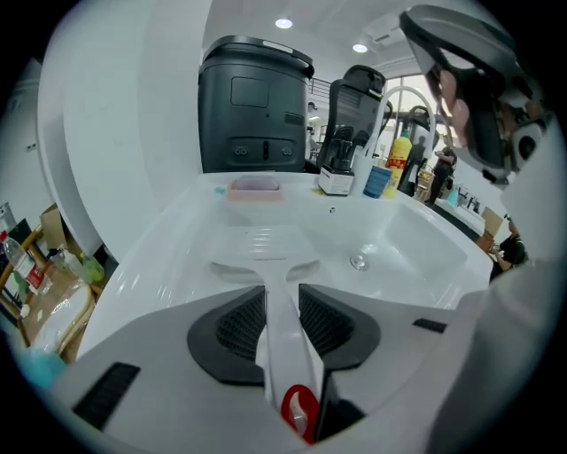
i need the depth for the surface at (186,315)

The depth is 5.8 cm.

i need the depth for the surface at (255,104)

The depth is 42.1 cm.

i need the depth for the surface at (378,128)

The depth is 25.5 cm.

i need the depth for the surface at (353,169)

The depth is 32.3 cm.

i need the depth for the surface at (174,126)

The depth is 17.6 cm.

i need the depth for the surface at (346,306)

The depth is 7.0 cm.

